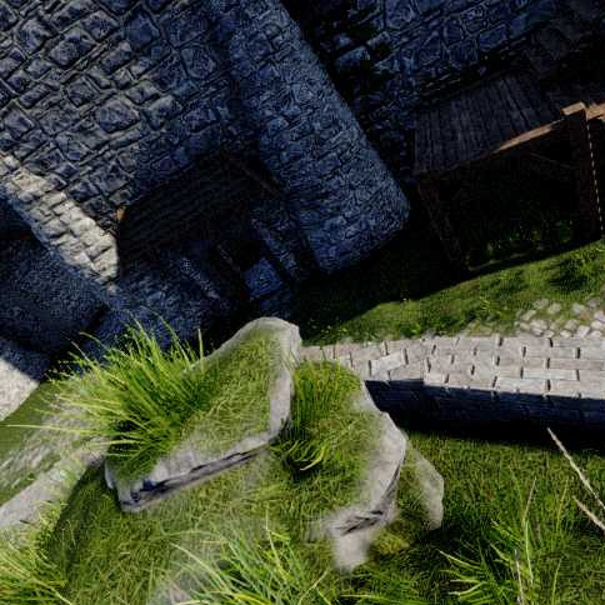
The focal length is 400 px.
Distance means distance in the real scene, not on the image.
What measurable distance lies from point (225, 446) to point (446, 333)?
7473mm

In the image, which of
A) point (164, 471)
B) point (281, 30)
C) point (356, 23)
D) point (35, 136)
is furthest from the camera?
point (35, 136)

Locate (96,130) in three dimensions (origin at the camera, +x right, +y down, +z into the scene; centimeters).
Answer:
(-581, -495, 1179)

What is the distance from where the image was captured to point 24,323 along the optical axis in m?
22.2

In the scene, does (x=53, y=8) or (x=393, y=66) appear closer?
(x=53, y=8)

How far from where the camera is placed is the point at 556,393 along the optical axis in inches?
106

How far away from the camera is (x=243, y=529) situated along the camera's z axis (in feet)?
9.53

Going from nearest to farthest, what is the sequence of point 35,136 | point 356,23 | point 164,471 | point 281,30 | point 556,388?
point 556,388, point 164,471, point 281,30, point 356,23, point 35,136

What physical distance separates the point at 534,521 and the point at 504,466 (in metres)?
0.48

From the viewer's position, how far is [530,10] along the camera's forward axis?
9719mm

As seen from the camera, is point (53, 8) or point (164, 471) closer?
point (164, 471)

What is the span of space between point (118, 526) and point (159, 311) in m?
12.9

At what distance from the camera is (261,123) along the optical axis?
10.9 metres

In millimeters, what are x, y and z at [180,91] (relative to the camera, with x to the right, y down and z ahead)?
(-3255, -5742, 10906)

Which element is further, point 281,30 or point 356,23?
point 356,23

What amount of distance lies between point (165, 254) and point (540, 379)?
13691 mm

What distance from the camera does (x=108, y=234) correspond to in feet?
46.5

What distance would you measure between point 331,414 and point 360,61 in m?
11.7

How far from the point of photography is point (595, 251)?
8.19m

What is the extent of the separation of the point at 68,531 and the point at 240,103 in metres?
10.4

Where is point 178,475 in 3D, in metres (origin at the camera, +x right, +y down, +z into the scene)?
(-0.87, 1.23, 3.06)

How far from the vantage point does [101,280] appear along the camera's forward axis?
1468 centimetres

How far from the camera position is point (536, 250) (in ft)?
29.9
